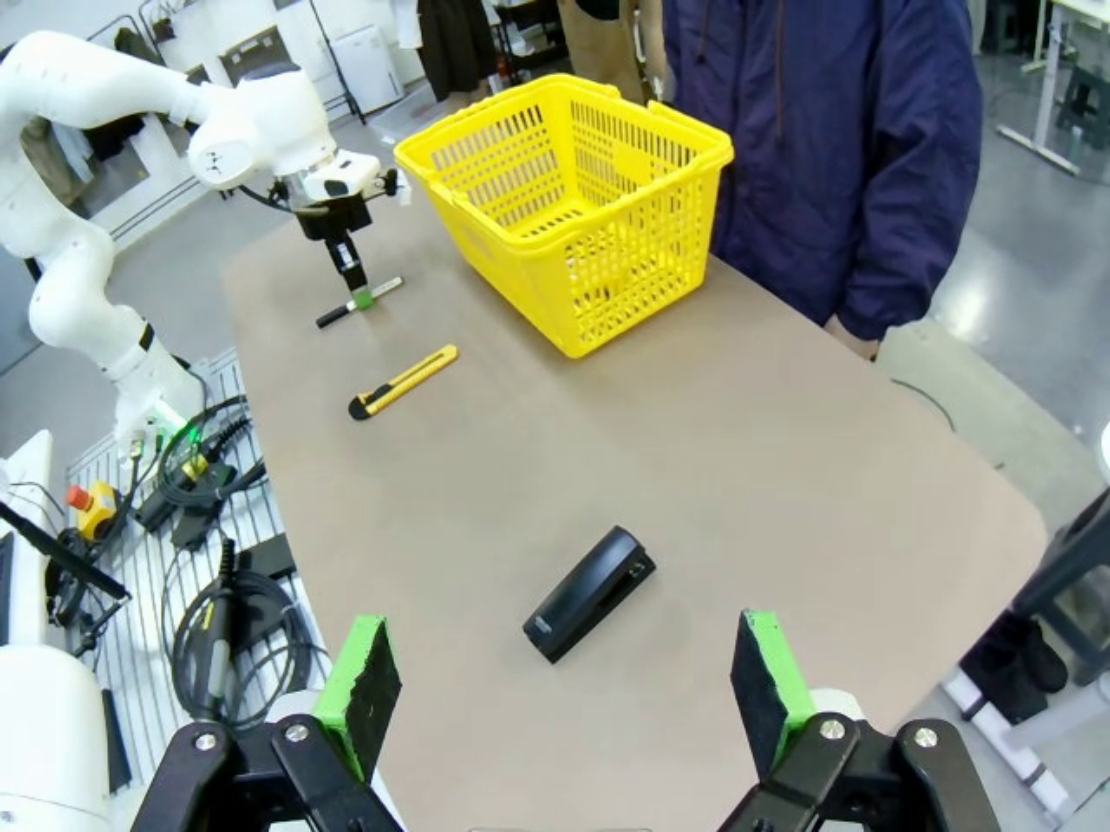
In image terms, the vertical direction the black stapler must move to reach the yellow basket seen at (573, 191) is up.
Camera depth of the black stapler relative to the yellow basket seen at (573, 191): closer.
